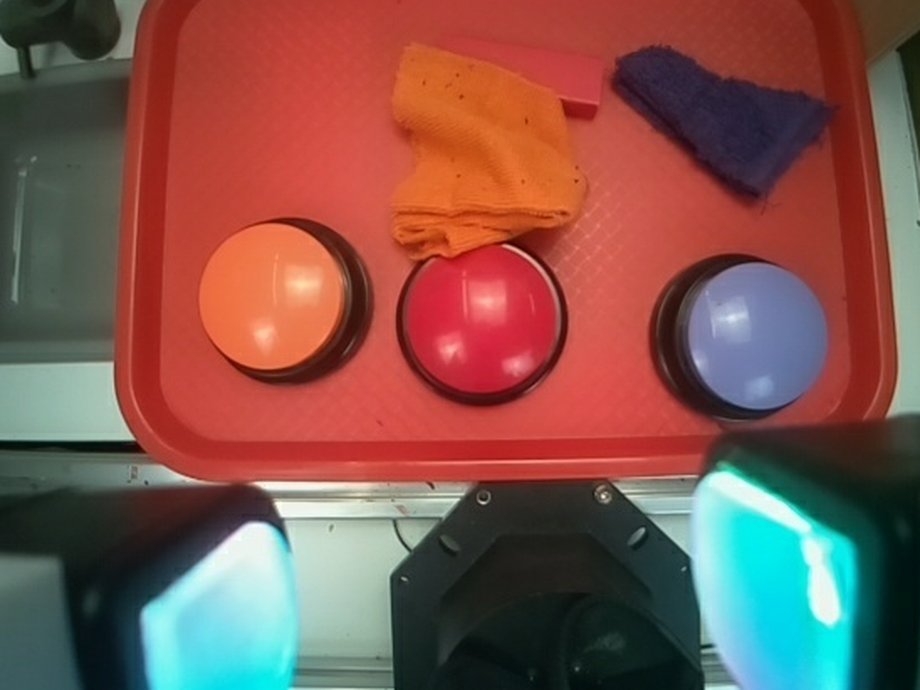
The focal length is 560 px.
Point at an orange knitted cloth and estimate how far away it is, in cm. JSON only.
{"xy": [484, 150], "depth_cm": 26.0}
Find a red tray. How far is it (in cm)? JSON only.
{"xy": [172, 162], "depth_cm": 30.3}
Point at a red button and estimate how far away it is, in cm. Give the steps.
Pixel: (484, 323)
Opposite edges: (402, 346), (562, 308)
Span in the image = √((562 - 402)² + (346 - 308)²) = 164 px
Physical span ≈ 8.0 cm
Distance from the camera = focal length · physical span / span in the image = 560 · 8.0 / 164 = 27.3 cm
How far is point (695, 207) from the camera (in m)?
0.30
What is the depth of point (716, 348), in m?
0.26
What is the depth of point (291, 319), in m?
0.26
